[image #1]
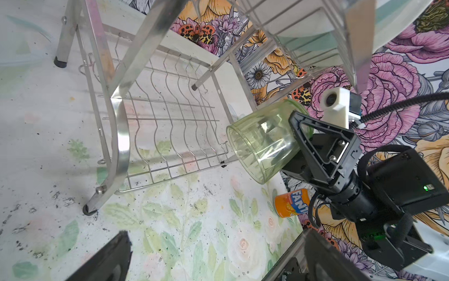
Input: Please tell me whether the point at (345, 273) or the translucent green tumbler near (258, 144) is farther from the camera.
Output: Ranking the point at (345, 273) and the translucent green tumbler near (258, 144) by depth, the farther comes out as the translucent green tumbler near (258, 144).
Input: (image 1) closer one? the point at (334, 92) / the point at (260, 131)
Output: When the point at (334, 92) and the point at (260, 131) are compared by distance to the camera, the closer is the point at (260, 131).
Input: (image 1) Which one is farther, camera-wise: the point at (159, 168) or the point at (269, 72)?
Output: Seen from the camera, of the point at (159, 168) and the point at (269, 72) the further one is the point at (269, 72).
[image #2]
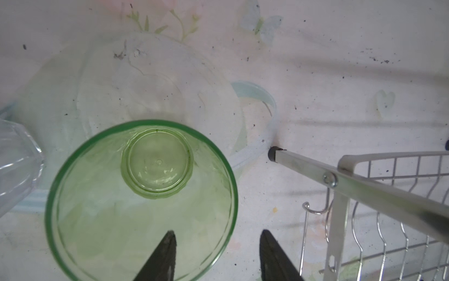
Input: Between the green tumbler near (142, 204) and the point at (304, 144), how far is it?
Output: The point at (304, 144) and the green tumbler near (142, 204) sit about 183 millimetres from each other.
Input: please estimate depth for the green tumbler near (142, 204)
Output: The green tumbler near (142, 204) has a depth from the camera of 171 millimetres.
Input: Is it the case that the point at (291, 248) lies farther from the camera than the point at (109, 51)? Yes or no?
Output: Yes.
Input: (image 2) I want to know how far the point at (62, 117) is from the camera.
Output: The distance from the camera to the point at (62, 117) is 143 millimetres.
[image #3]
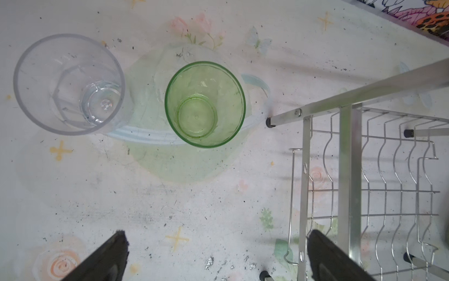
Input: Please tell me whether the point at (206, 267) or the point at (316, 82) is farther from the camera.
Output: As for the point at (206, 267) and the point at (316, 82), the farther away is the point at (316, 82).
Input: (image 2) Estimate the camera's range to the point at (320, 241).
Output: The distance between the lens and the point at (320, 241) is 246 millimetres.
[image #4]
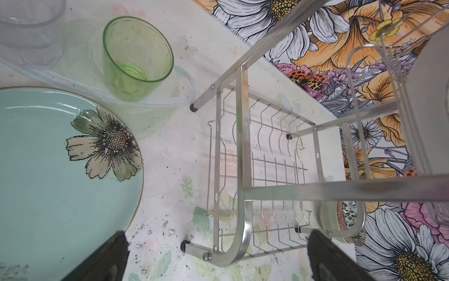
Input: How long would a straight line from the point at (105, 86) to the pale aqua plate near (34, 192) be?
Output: Measured in 3D, the distance from the point at (105, 86) to the pale aqua plate near (34, 192) is 154 millimetres.
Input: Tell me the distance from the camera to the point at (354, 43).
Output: The z-distance from the camera to the point at (354, 43) is 523 millimetres.
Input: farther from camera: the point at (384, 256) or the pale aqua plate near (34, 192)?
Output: Looking at the point at (384, 256) and the pale aqua plate near (34, 192), the one further back is the point at (384, 256).
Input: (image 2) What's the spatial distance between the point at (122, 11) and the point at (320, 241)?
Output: The segment joining the point at (122, 11) and the point at (320, 241) has a length of 319 millimetres.
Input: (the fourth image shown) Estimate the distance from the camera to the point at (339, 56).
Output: The camera sees the point at (339, 56) at a depth of 564 millimetres.
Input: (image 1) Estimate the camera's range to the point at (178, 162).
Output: Looking through the camera, the point at (178, 162) is about 387 millimetres away.
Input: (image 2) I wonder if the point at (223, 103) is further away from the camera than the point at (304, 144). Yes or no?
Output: No.
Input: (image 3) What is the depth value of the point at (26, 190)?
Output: The camera is separated from the point at (26, 190) by 214 millimetres.
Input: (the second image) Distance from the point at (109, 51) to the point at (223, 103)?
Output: The direct distance between the point at (223, 103) and the point at (109, 51) works out to 104 millimetres.
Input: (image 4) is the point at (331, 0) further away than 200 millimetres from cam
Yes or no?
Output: Yes.
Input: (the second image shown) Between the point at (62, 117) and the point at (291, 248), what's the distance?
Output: The Euclidean distance from the point at (62, 117) to the point at (291, 248) measures 271 millimetres.
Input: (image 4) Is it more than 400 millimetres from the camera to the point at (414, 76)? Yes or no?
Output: No.
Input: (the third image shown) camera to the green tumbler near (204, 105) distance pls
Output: The z-distance from the camera to the green tumbler near (204, 105) is 274 millimetres.
